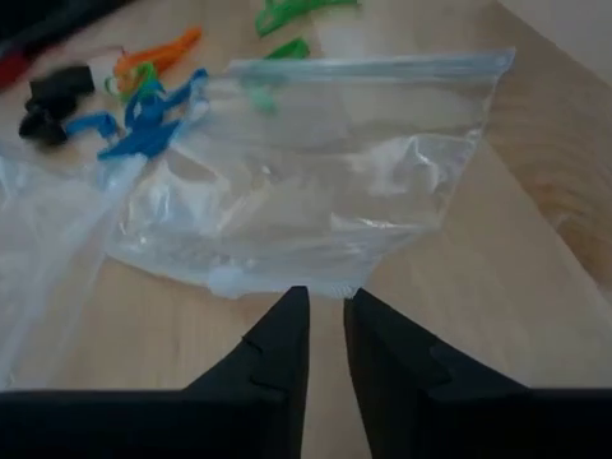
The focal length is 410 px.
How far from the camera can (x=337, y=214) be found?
0.156 m

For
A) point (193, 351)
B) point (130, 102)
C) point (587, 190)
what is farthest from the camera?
point (130, 102)

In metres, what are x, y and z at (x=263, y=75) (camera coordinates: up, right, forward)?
(0.091, -0.026, 0.246)

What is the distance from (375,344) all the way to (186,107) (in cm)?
22.5

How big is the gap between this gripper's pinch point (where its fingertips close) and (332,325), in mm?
20

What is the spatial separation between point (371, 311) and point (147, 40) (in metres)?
0.392

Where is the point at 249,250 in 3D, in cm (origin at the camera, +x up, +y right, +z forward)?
(-0.8, -2.3, 16.3)

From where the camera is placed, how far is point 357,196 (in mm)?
157

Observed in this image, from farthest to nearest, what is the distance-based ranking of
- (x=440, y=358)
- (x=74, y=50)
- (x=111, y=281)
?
(x=74, y=50) > (x=111, y=281) > (x=440, y=358)

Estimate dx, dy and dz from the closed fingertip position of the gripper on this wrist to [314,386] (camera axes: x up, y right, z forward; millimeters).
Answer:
(-24, -4, 6)

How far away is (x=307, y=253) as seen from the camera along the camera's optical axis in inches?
5.95

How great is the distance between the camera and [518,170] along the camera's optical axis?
0.444 ft

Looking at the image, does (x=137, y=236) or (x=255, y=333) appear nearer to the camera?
(x=255, y=333)

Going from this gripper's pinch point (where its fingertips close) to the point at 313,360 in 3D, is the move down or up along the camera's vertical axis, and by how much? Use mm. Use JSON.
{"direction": "down", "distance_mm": 19}

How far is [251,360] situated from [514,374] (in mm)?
69

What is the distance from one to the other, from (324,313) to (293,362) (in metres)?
0.065

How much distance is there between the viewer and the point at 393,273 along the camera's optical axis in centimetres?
13.1

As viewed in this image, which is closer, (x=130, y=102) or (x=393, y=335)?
(x=393, y=335)

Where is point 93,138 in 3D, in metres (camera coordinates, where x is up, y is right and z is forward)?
(0.066, -0.155, 0.295)

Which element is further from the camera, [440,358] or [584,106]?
[584,106]

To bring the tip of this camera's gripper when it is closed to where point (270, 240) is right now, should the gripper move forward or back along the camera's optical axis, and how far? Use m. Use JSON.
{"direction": "forward", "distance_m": 0.052}

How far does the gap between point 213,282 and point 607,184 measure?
0.433 feet

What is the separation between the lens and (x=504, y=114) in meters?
0.152

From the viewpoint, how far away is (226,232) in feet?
0.569

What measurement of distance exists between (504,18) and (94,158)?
25.1 cm

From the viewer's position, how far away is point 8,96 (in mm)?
473

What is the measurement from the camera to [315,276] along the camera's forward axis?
14.4 cm
